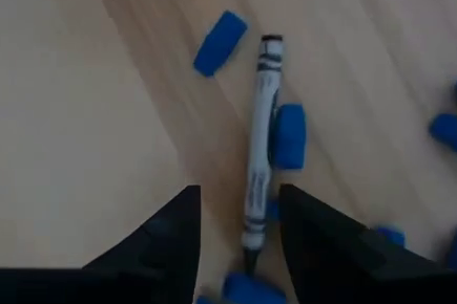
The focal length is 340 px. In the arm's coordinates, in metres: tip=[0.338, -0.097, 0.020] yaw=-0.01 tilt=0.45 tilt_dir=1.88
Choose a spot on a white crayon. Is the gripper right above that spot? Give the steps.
White crayon: pixel (257, 155)
Spot straight below the gripper: (240, 193)
Gap right in the image ≈ 0.007 m
Gap up in the image ≈ 0.014 m
Image right, in the arm's axes = (cos(yaw), sin(yaw)) = (cos(-0.01), sin(-0.01)) = (1.000, -0.010)
Image up, in the arm's axes = (-sin(yaw), cos(yaw)) = (0.010, 1.000)
Move = gap right · image right + gap up · image up = 0.007 · (1.000, -0.010) + 0.014 · (0.010, 1.000) = (0.007, 0.014) m
Goal = tip + move = (0.338, -0.097) + (0.007, 0.014) = (0.345, -0.083) m
Length of the move = √(0.007² + 0.014²) = 0.016 m
Lined up (within 0.02 m)? 0.016 < 0.02, so yes
